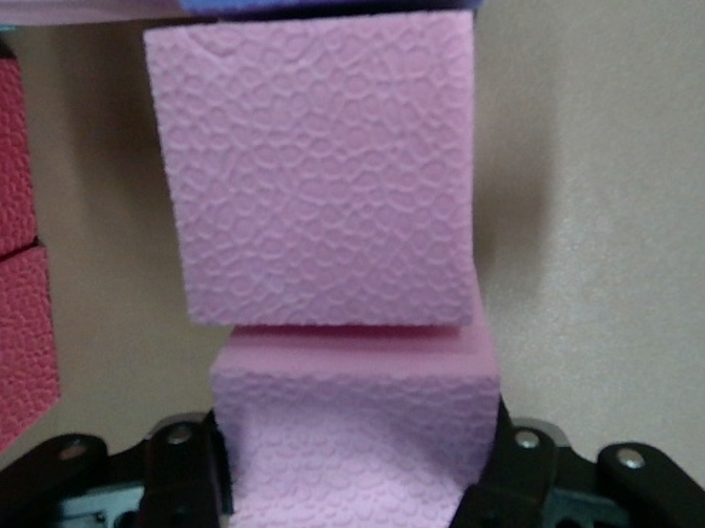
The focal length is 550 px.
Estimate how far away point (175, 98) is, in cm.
10.4
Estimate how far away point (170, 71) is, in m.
0.102
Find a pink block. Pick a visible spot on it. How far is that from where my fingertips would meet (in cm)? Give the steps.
Where the fingertips would meet: pixel (368, 405), depth ~ 16.4 cm
Pink block: pixel (318, 134), depth ~ 10.3 cm
Ahead = object depth - fingertip depth = 10.3 - 16.4 = -6.1 cm
Right of the fingertips ~ -0.5 cm
Down from the fingertips ~ -7.4 cm
Straight-line distance = sqrt(ahead**2 + right**2 + down**2) = sqrt((-6.1)**2 + (-0.5)**2 + (-7.4)**2) = 9.6 cm
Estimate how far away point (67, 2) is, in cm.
10.3
